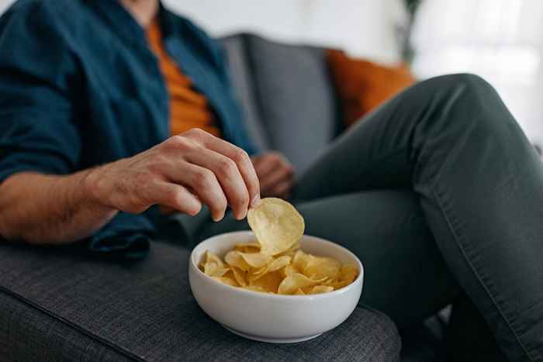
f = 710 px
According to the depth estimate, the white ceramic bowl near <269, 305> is 0.628m from the camera.
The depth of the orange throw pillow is 1.785m.
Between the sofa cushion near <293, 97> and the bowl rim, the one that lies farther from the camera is the sofa cushion.
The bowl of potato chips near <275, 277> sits 0.696m from the camera.
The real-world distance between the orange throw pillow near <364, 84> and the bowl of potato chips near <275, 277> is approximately 1.165m.
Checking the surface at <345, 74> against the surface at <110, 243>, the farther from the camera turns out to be the surface at <345, 74>.
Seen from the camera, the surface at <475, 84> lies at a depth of 0.859m.
